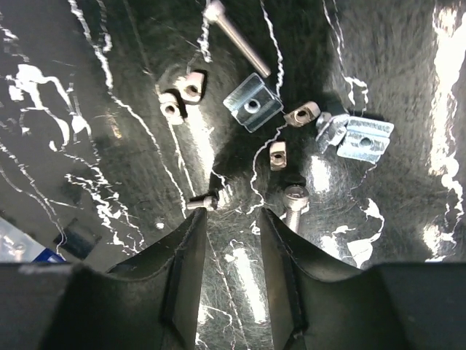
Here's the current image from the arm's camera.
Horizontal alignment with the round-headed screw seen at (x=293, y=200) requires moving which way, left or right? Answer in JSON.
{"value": "right"}
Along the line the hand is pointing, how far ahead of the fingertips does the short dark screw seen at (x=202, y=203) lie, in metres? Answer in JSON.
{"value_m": 0.012}
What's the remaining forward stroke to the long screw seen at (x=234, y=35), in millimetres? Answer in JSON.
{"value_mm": 37}
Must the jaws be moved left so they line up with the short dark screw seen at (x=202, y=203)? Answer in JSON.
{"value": true}
